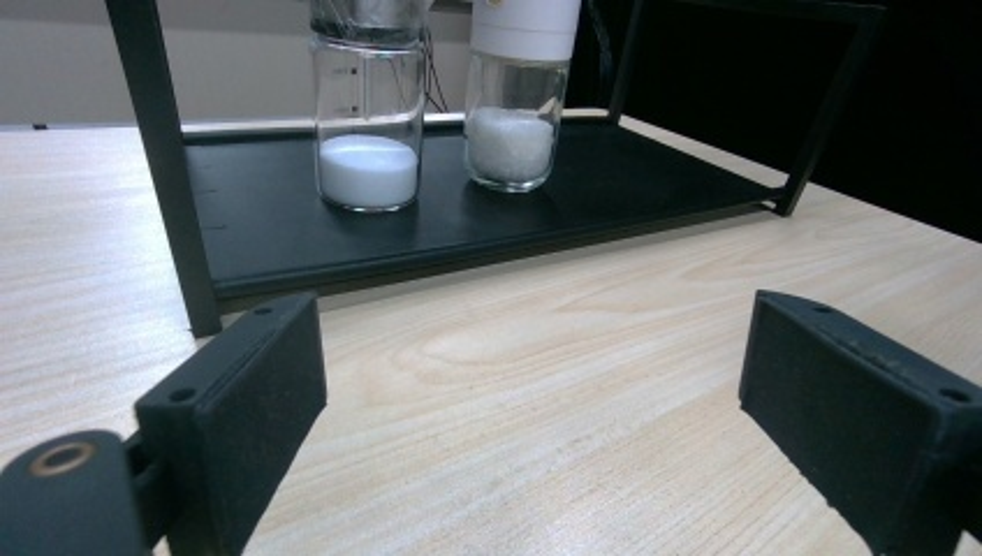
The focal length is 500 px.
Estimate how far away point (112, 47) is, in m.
1.24
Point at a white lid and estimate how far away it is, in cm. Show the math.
Location: (522, 28)
Opposite edges: (473, 30), (575, 30)
Size in pixels = 575 - 473 = 102 px
Physical size ≈ 5.6 cm
Distance = focal length * physical size / size in pixels = 500 * 5.6 / 102 = 27.5 cm
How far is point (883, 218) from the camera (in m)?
0.40
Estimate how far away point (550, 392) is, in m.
0.19
